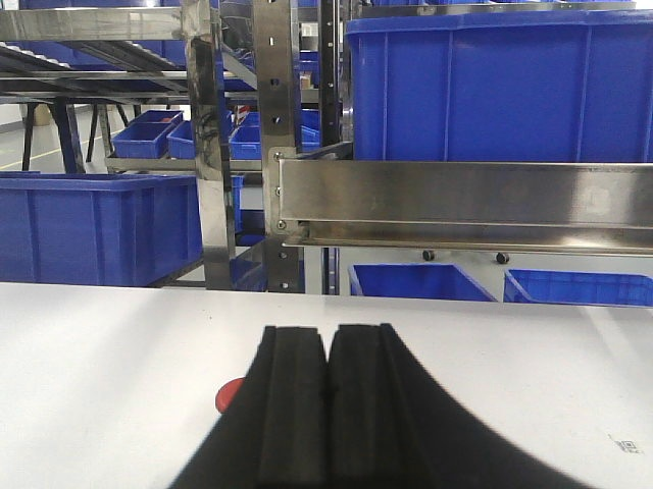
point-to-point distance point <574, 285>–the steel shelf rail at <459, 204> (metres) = 1.053
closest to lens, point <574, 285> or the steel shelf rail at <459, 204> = steel shelf rail at <459, 204>
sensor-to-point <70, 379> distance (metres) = 0.482
